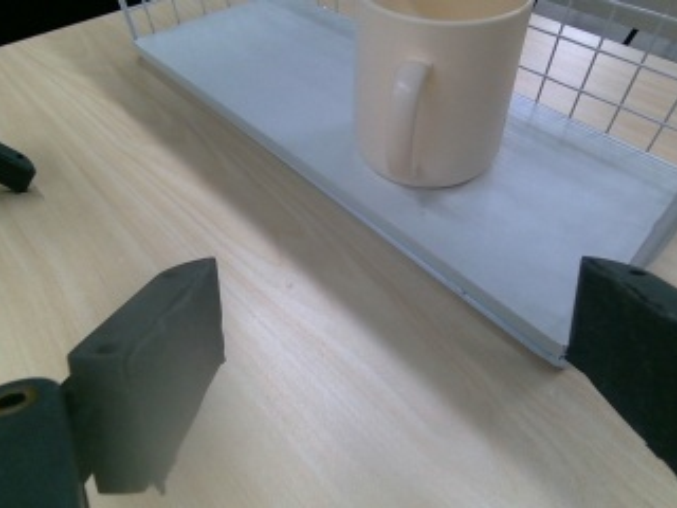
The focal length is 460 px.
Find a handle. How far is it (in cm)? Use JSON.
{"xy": [411, 75], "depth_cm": 18.8}
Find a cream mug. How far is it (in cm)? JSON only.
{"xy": [441, 47], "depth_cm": 19.1}
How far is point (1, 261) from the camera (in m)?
0.243
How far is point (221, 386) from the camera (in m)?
0.197
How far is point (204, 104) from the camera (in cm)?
34.0
